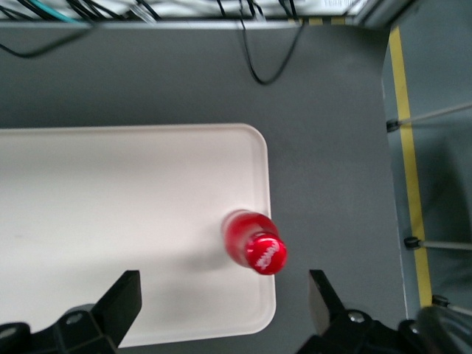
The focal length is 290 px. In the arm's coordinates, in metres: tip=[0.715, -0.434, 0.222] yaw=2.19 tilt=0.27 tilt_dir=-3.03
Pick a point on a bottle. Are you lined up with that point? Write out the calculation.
Bottle: pixel (254, 246)
Spot straight below the gripper: (211, 236)
Error right in the picture ≈ 0.033 m
Error up in the picture ≈ 0.005 m, ignoring height (the point only appears below the landing spot because of the viewpoint)
Picture right, in the arm's axes = (cos(yaw), sin(yaw)) = (cos(2.19), sin(2.19)) = (-0.580, 0.814)
Picture up, in the arm's axes = (-sin(yaw), cos(yaw)) = (-0.814, -0.580)
Move = error right × picture right + error up × picture up = 0.033 × (-0.580, 0.814) + 0.005 × (-0.814, -0.580) = (-0.023, 0.024) m
Goal = tip + move = (0.715, -0.434) + (-0.023, 0.024) = (0.692, -0.410) m
Distance to move = √((-0.023)² + 0.024²) = 0.033 m
Lined up (within 0.02 m)? 0.033 ≥ 0.02, so no
